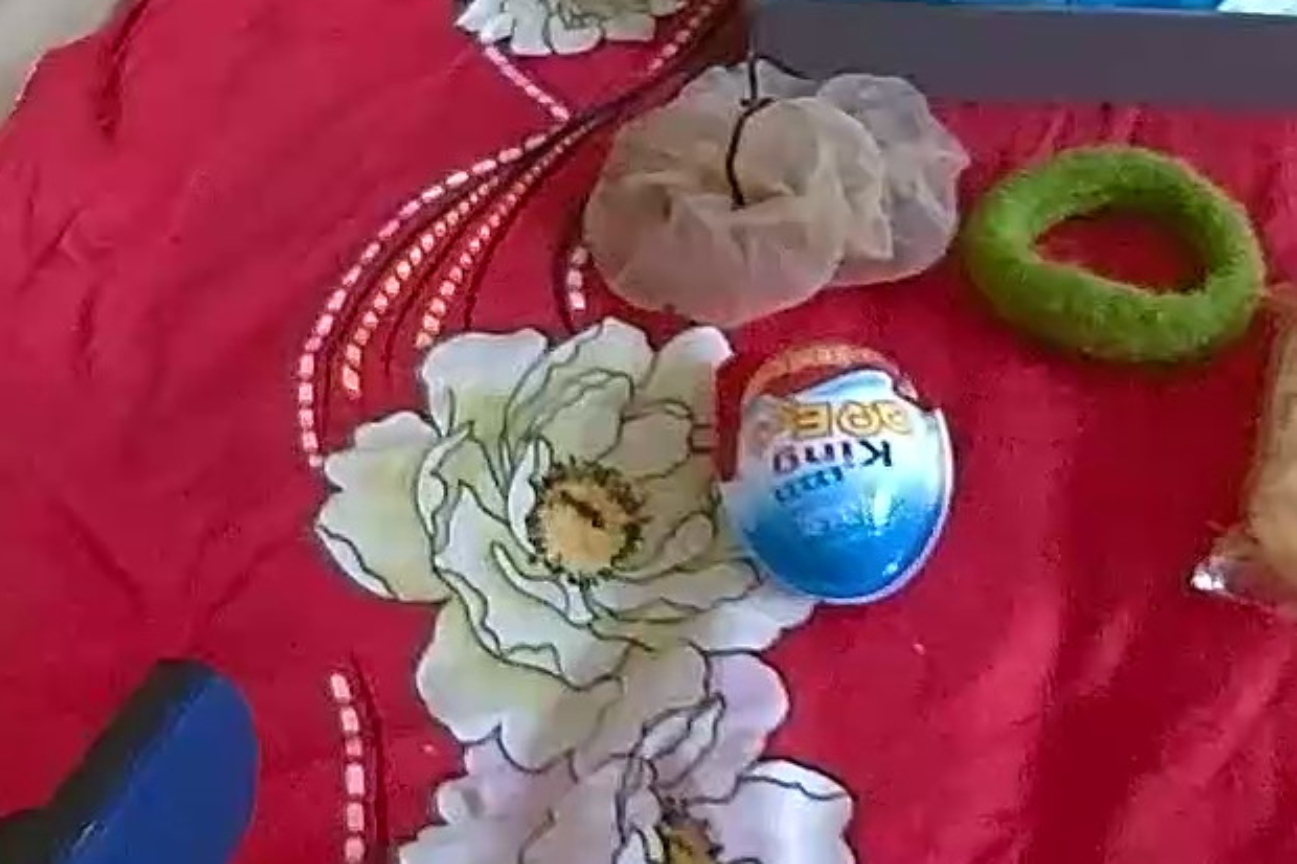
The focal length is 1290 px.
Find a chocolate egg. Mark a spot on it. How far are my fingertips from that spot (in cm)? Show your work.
Where the fingertips would meet: pixel (805, 618), depth ≈ 13.1 cm
Chocolate egg: pixel (844, 478), depth ≈ 28.0 cm
Forward = object depth − fingertip depth = 28.0 − 13.1 = 14.9 cm
Right of the fingertips ≈ 0.8 cm
Down from the fingertips ≈ 0.8 cm
Straight-line distance = √(forward² + right² + down²) = √(14.9² + 0.8² + 0.8²) = 14.9 cm
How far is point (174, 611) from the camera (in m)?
0.277
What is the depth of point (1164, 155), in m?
0.364
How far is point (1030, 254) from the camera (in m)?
0.344
